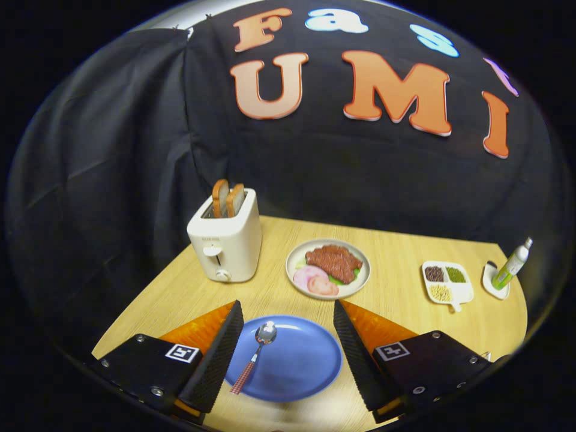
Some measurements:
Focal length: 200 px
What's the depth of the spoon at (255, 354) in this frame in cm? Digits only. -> 24.2
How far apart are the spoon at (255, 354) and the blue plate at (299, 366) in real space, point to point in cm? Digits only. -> 7.5
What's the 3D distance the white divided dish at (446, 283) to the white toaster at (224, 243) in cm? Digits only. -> 52.8
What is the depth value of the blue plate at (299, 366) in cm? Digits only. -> 22.3
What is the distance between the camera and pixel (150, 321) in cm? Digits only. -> 27.4
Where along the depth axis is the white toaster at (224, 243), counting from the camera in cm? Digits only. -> 34.8
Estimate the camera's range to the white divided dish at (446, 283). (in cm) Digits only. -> 33.9
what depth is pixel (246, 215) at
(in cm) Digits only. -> 39.6
